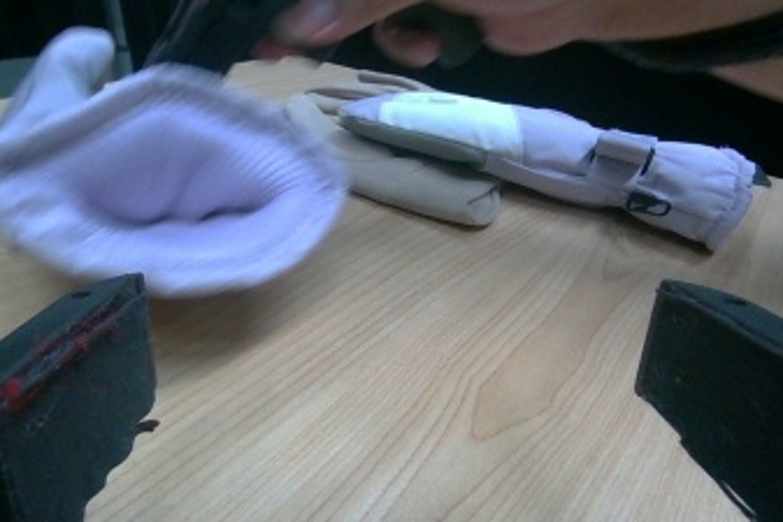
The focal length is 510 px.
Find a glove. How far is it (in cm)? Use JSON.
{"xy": [679, 184], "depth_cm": 26.5}
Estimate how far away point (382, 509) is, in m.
0.139
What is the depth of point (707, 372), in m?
0.074
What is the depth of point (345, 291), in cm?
22.4
